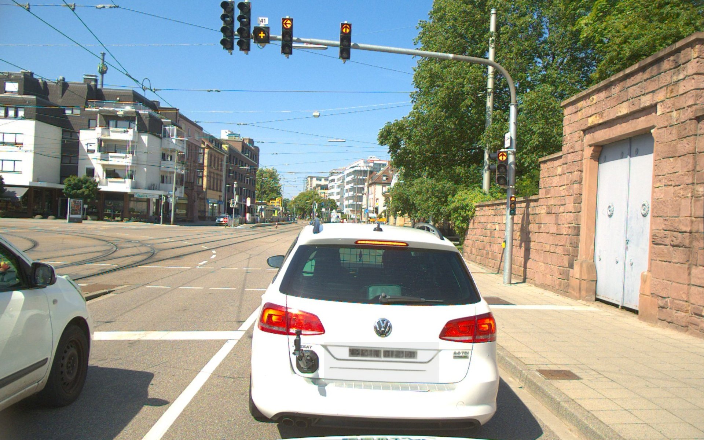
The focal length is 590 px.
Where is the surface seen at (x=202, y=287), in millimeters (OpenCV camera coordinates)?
(-3209, 1400, 12262)

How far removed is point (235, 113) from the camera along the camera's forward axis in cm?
4209

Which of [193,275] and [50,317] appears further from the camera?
[193,275]

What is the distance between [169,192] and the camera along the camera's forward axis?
2960 inches

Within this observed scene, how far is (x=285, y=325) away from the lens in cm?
369

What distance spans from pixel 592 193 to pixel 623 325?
3.72m

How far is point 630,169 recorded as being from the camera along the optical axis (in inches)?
407

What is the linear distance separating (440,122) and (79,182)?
169ft

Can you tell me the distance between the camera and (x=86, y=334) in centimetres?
486

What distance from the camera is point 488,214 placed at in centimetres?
1953

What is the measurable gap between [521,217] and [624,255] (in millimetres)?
5548

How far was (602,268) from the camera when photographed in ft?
37.2

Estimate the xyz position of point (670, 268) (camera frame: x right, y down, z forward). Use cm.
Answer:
(448, 71, 850)

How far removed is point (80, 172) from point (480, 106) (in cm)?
5692

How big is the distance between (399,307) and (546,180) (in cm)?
1125

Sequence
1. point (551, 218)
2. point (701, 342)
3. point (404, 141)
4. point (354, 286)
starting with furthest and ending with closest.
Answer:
point (404, 141), point (551, 218), point (701, 342), point (354, 286)

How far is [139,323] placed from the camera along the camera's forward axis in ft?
26.9

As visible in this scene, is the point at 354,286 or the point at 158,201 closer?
the point at 354,286

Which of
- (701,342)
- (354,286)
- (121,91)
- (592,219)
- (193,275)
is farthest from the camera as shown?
(121,91)

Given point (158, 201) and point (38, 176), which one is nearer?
point (38, 176)

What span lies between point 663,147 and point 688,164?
0.69 m

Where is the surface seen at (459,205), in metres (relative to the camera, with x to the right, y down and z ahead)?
(3.84, -0.39, 22.24)

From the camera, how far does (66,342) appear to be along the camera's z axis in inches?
179
